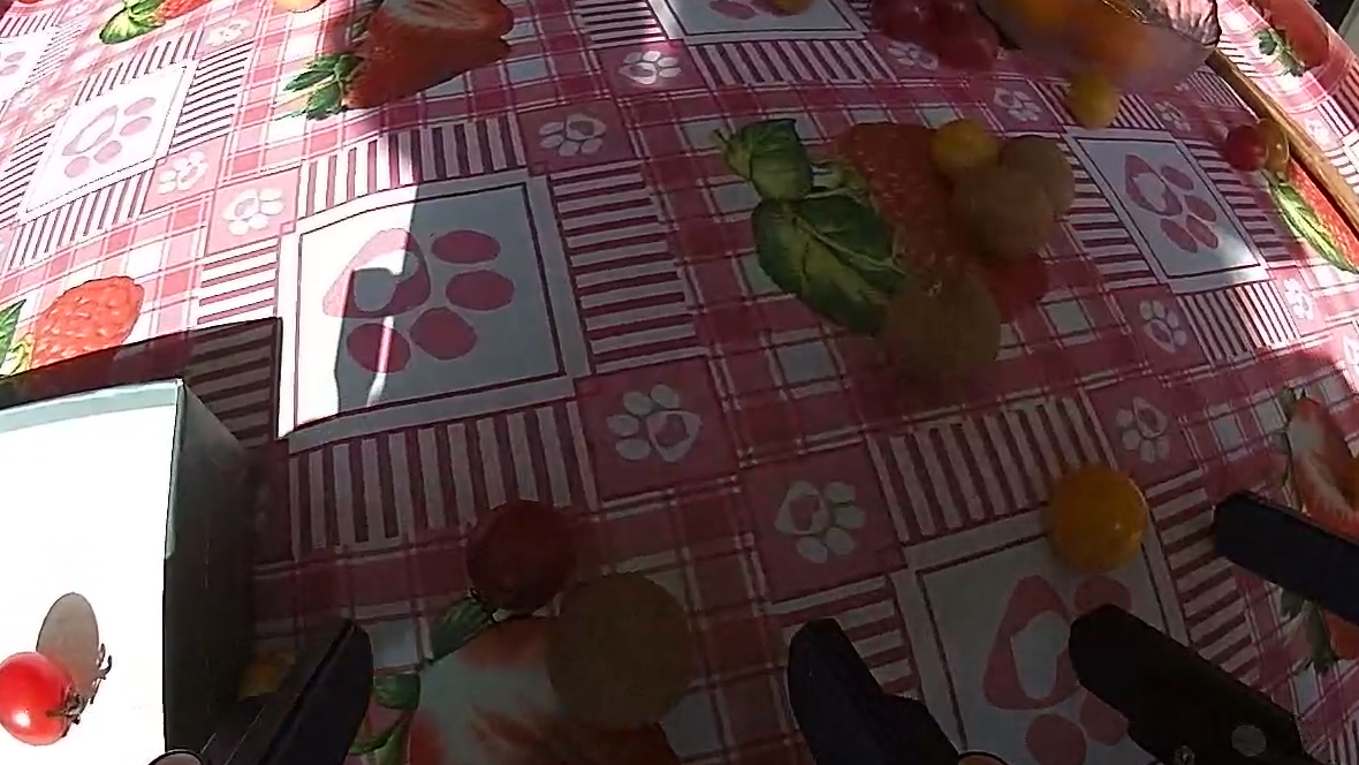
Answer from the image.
- relative to the red cherry tomato near (32,697), is the kiwi left or right in the picture?
= right
- Would you say the kiwi is wider than 45 mm?
= No.
